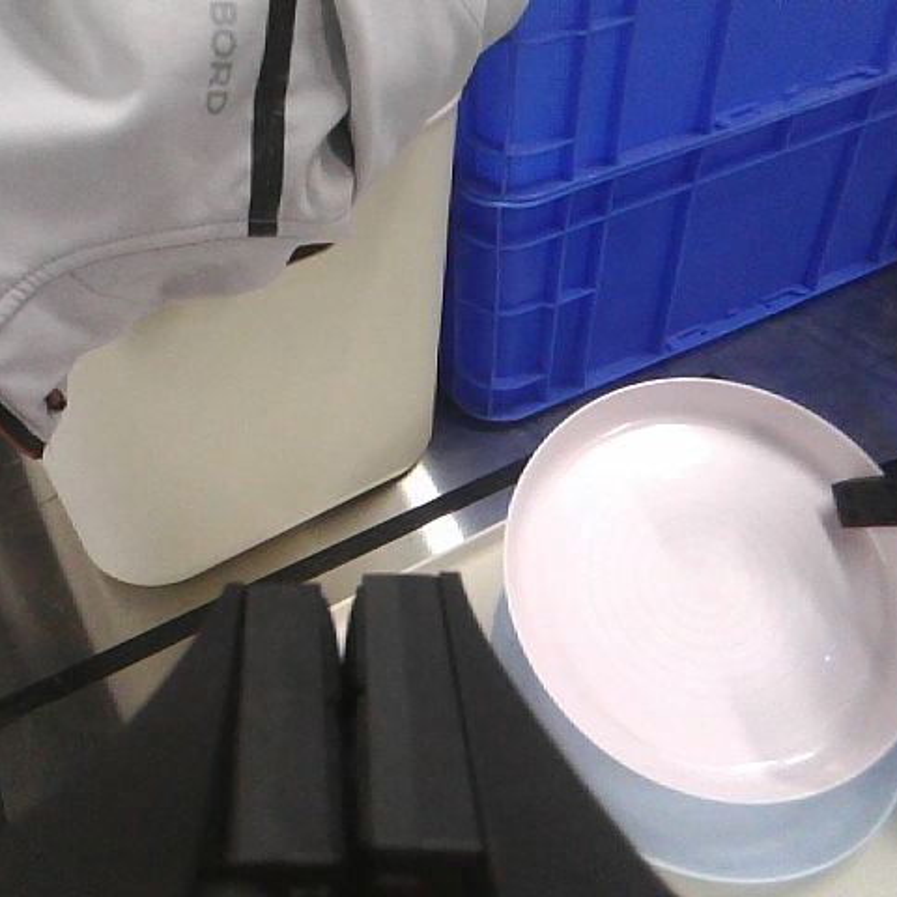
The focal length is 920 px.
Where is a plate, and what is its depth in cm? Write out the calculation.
Location: (737, 643)
Edges: (720, 382), (720, 800)
Apparent size = 800 - 382 = 418 px
Real size ≈ 18.1 cm
Depth = focal length × real size / apparent size = 920 × 18.1 / 418 = 39.8 cm
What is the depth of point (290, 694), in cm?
9.1
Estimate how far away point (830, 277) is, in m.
0.678
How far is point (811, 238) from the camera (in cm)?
64.3
